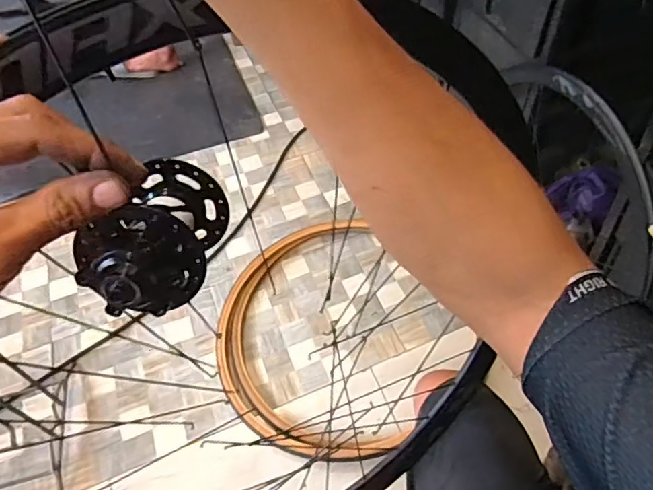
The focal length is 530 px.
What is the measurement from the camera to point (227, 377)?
4.283ft

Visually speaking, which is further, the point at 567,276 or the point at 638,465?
the point at 567,276

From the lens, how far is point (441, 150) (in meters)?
0.230

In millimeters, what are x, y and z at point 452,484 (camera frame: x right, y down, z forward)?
(153, 285, 638)

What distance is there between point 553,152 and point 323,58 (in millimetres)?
1286

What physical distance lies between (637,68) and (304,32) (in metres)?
0.814

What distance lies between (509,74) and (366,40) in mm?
1020

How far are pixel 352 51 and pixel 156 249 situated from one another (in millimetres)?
137

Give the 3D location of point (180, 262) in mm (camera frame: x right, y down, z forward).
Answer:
(-72, 8, 281)

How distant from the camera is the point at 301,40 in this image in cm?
20.6

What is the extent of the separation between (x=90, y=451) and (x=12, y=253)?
1.139m

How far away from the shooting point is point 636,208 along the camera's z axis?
33.65 inches

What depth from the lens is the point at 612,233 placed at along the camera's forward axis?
98.1cm

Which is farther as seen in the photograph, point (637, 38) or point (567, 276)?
point (637, 38)

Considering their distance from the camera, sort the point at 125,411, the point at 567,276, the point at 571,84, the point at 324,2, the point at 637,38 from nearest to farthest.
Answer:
1. the point at 324,2
2. the point at 567,276
3. the point at 637,38
4. the point at 571,84
5. the point at 125,411

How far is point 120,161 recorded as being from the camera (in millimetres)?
270

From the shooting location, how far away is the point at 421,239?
259 millimetres

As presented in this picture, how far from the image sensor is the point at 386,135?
22.7 centimetres

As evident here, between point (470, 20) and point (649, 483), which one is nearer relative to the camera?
point (649, 483)

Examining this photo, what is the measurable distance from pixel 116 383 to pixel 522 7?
1.257m

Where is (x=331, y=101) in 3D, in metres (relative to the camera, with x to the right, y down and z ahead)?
(0.003, -0.060, 0.221)

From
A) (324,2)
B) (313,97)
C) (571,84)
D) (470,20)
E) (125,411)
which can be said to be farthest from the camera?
(125,411)

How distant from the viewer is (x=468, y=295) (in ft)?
0.913
